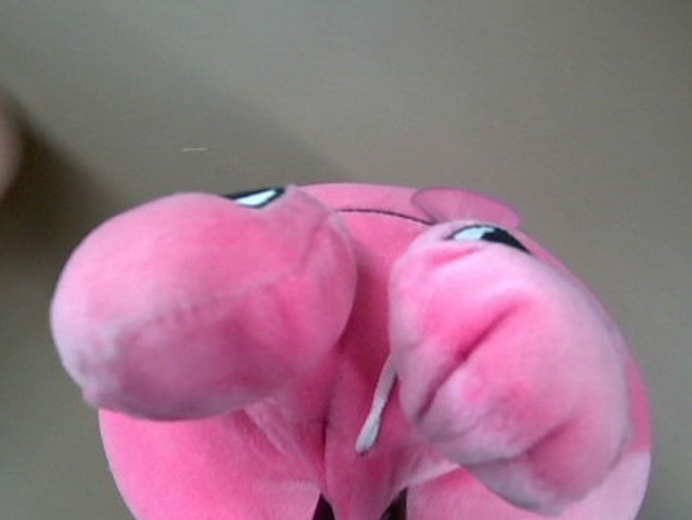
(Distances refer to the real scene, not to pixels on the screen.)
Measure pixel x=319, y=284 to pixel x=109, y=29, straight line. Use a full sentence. Pixel x=319, y=284 and pixel x=109, y=29 sit about 33.6 cm from each other.
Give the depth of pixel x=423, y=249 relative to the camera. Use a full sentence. In this image, the depth of pixel x=423, y=249 is roughly 13.0 cm.
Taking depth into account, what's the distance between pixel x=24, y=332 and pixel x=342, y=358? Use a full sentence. Taking depth into account, pixel x=24, y=332 and pixel x=342, y=358 are 35.4 cm apart.
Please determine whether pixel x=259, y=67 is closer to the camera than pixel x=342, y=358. Nope.
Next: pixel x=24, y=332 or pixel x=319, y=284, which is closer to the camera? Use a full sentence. Of the two, pixel x=24, y=332 and pixel x=319, y=284, the one nearest the camera is pixel x=319, y=284.
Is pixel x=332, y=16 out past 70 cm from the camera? Nope.
